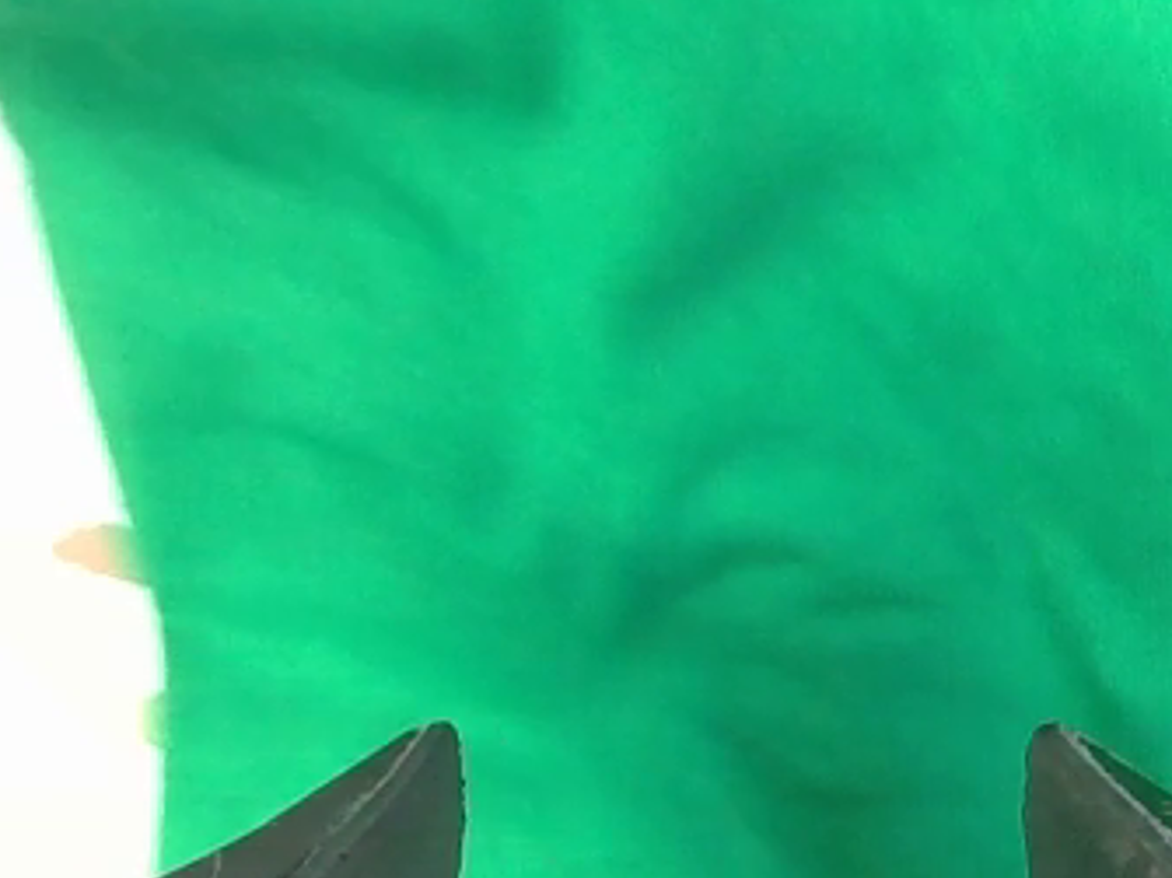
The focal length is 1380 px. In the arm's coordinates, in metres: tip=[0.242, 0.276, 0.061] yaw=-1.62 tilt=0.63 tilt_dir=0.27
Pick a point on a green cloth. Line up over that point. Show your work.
Green cloth: pixel (774, 278)
Going straight down, the gripper lands at: (810, 649)
Offset right in the picture ≈ -0.004 m
Offset up in the picture ≈ 0.049 m
Picture right, in the arm's axes = (cos(yaw), sin(yaw)) = (cos(-1.62), sin(-1.62)) = (-0.049, -0.999)
Picture up, in the arm's axes = (-sin(yaw), cos(yaw)) = (0.999, -0.049)
Move = offset right × picture right + offset up × picture up = -0.004 × (-0.049, -0.999) + 0.049 × (0.999, -0.049) = (0.049, 0.002) m
Goal = tip + move = (0.242, 0.276) + (0.049, 0.002) = (0.291, 0.278) m
Distance to move = √(0.049² + 0.002²) = 0.049 m
Lined up to begin with (within 0.02 m)? 0.049 ≥ 0.02, so no
